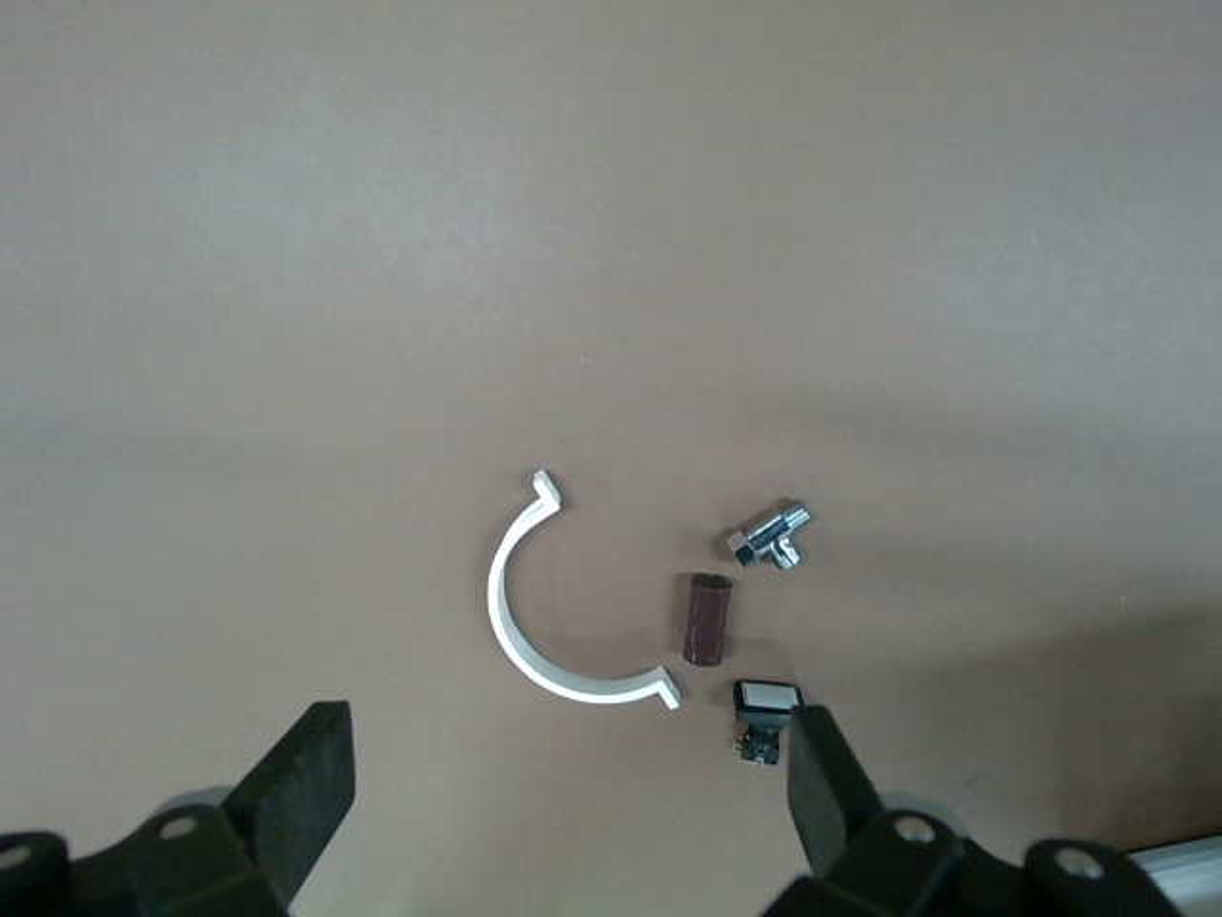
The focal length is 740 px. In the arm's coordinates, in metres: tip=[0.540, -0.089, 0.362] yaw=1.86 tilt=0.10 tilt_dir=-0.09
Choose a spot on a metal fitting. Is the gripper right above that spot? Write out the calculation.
Metal fitting: at (770, 539)
Spot straight below the gripper: (622, 459)
Gap right in the picture: about 0.103 m
Gap up in the picture: about -0.055 m
Picture right, in the arm's axes = (cos(yaw), sin(yaw)) = (cos(1.86), sin(1.86)) = (-0.285, 0.958)
Picture up, in the arm's axes = (-sin(yaw), cos(yaw)) = (-0.958, -0.285)
Move = gap right * picture right + gap up * picture up = 0.103 * (-0.285, 0.958) + (-0.055) * (-0.958, -0.285) = (0.023, 0.114) m
New position = tip + move = (0.540, -0.089) + (0.023, 0.114) = (0.563, 0.025) m
Length of the move = sqrt(0.023^2 + 0.114^2) = 0.116 m
Lined up (within 0.02 m)? 0.116 >= 0.02, so no
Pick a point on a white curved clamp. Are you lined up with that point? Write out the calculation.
White curved clamp: at (583, 688)
Spot straight below the gripper: (622, 459)
Gap right in the picture: about -0.032 m
Gap up in the picture: about -0.169 m
Picture right, in the arm's axes = (cos(yaw), sin(yaw)) = (cos(1.86), sin(1.86)) = (-0.285, 0.958)
Picture up, in the arm's axes = (-sin(yaw), cos(yaw)) = (-0.958, -0.285)
Move = gap right * picture right + gap up * picture up = -0.032 * (-0.285, 0.958) + (-0.169) * (-0.958, -0.285) = (0.171, 0.018) m
New position = tip + move = (0.540, -0.089) + (0.171, 0.018) = (0.711, -0.071) m
Length of the move = sqrt(0.171^2 + 0.018^2) = 0.172 m
Lined up (within 0.02 m)? 0.172 >= 0.02, so no
